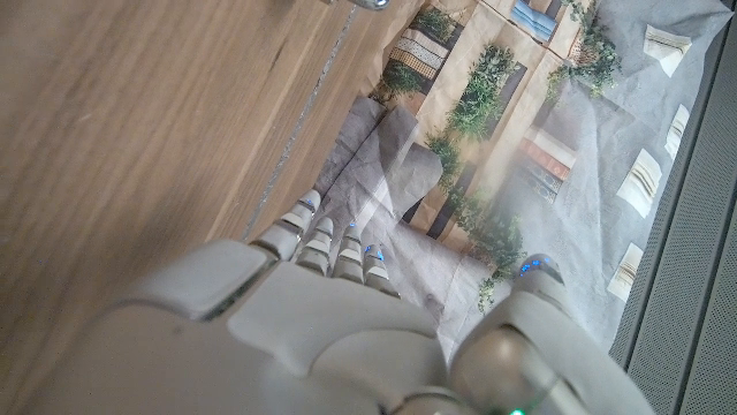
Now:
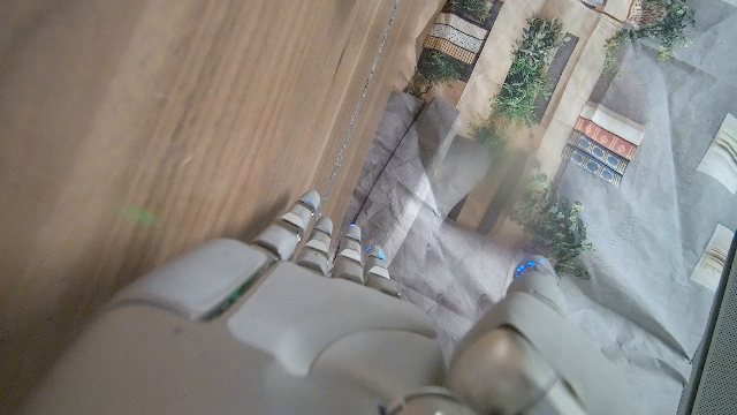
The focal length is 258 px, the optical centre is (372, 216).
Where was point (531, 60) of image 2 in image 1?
[485, 82]
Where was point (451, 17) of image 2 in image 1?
[417, 34]
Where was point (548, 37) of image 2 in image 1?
[501, 64]
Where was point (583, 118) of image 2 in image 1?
[526, 139]
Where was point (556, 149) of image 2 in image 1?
[502, 164]
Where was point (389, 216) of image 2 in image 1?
[346, 213]
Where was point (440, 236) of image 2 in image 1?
[393, 237]
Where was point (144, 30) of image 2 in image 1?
[34, 2]
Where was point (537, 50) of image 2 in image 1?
[491, 74]
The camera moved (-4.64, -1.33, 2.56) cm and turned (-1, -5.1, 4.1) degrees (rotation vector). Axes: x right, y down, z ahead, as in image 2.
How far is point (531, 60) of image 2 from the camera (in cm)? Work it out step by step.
Match in image 1: (485, 82)
Lens distortion: small, but non-square pixels can throw off triangulation
Depth ≈ 58.5 cm
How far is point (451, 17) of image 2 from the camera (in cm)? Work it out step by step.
Match in image 1: (417, 34)
Lens distortion: small, but non-square pixels can throw off triangulation
Depth ≈ 58.9 cm
